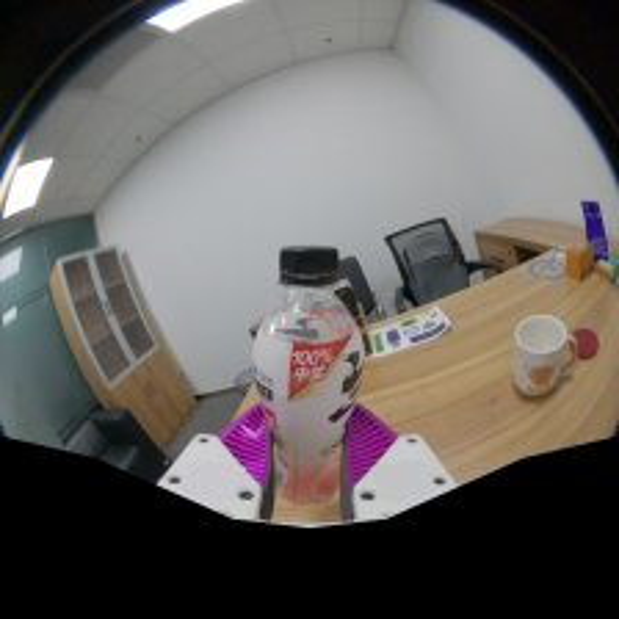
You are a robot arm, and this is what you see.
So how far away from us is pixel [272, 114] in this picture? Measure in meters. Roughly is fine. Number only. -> 1.39
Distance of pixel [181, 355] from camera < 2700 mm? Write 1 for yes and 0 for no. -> 1
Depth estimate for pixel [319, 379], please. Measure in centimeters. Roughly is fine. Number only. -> 9
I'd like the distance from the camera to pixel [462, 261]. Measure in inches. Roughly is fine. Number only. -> 46
